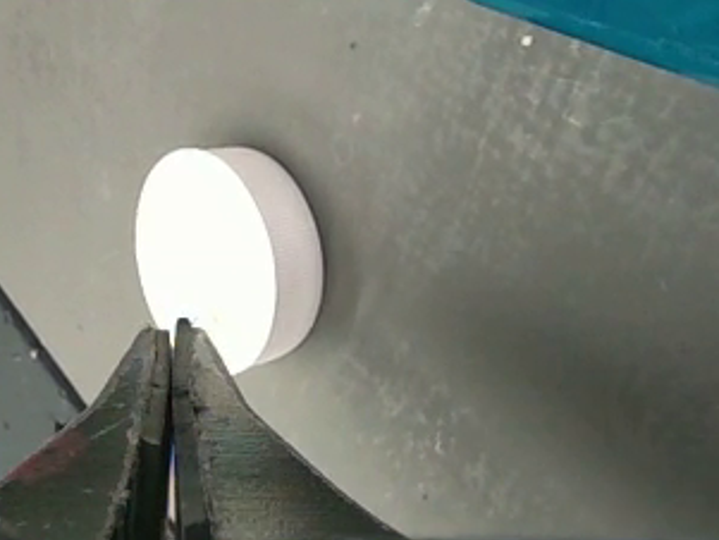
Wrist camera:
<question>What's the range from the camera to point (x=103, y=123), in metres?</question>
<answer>That's 0.199 metres.</answer>
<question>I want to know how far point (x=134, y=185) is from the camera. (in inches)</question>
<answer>Depth: 7.7 inches.</answer>
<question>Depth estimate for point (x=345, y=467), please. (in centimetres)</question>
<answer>16.4 centimetres or so.</answer>
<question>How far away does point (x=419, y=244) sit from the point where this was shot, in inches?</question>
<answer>5.6 inches.</answer>
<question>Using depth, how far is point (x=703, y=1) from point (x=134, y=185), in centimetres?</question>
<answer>It comes to 13.8 centimetres.</answer>
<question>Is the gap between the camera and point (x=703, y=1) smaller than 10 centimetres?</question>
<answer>Yes.</answer>
